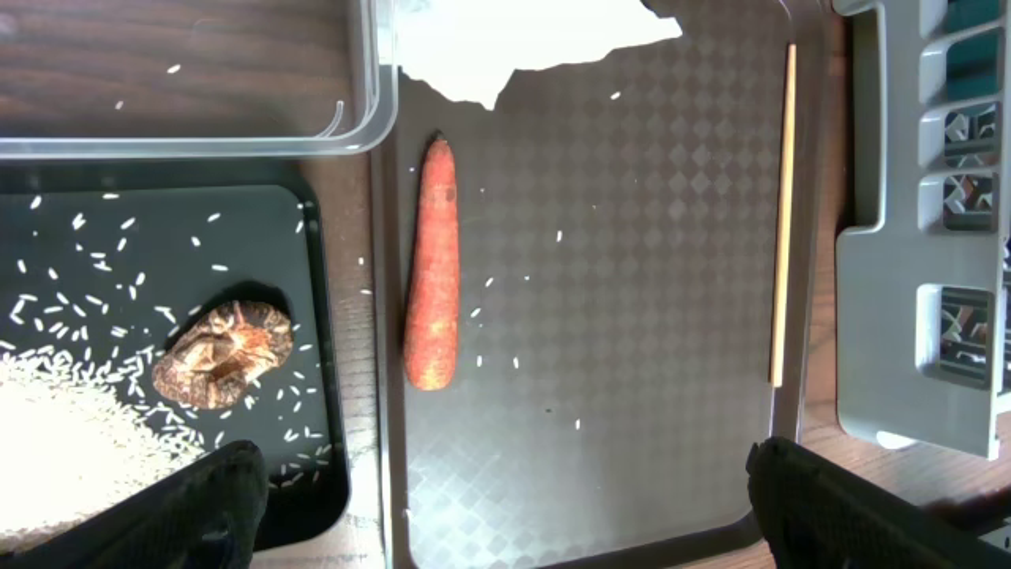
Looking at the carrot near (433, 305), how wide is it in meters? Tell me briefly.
0.024 m
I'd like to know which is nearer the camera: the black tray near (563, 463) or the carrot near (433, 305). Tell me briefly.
It's the carrot.
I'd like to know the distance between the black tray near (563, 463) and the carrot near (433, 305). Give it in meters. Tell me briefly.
0.143 m
